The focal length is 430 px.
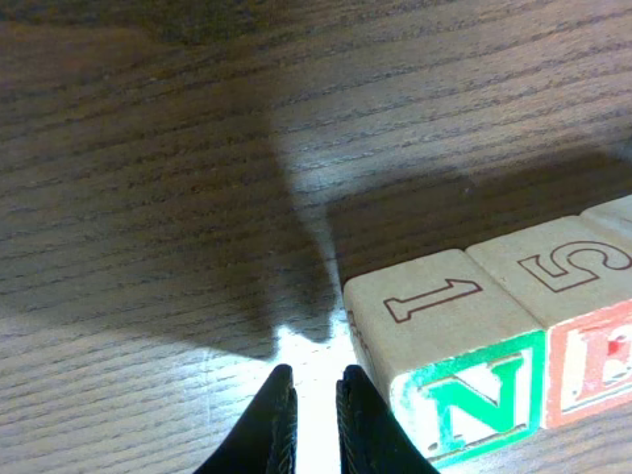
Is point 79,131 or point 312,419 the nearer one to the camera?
point 79,131

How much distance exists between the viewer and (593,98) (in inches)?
3.55

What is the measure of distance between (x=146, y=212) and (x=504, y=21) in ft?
0.248

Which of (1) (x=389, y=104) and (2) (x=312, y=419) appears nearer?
(1) (x=389, y=104)

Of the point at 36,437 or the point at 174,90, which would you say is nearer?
the point at 174,90

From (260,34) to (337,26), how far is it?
1.3 cm

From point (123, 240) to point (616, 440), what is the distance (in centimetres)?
17.8

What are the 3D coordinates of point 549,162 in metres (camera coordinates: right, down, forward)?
(0.052, -0.017, 0.095)

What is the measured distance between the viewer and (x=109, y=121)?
0.235 ft

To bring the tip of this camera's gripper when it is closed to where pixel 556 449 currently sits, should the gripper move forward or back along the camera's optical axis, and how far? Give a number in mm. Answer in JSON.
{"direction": "forward", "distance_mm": 52}

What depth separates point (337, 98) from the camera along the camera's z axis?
0.257 ft

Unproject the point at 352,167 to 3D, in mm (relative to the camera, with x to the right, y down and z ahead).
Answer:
(7, -14, 85)

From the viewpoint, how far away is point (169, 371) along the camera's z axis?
9.7 centimetres

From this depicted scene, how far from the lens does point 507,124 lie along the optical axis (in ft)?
0.290

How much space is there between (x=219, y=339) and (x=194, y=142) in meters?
0.044

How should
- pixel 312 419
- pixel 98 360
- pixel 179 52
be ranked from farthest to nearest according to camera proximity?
1. pixel 312 419
2. pixel 98 360
3. pixel 179 52

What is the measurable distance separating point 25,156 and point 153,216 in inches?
0.89

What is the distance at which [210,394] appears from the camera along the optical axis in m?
0.102

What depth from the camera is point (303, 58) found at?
0.243 ft

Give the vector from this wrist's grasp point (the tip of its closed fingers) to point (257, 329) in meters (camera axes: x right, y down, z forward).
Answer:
(-0.012, -0.013, 0.002)

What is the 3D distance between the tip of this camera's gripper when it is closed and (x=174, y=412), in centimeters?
3.5

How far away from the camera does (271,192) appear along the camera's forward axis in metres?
0.084

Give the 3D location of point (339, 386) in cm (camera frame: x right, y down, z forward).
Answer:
(0.5, 3.5, 10.0)

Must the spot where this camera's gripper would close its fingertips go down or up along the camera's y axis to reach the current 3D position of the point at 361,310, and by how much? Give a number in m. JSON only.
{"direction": "up", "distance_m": 0.019}

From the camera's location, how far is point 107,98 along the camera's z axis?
0.230 ft

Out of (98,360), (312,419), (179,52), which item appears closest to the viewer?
(179,52)

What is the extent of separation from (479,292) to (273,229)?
0.043m
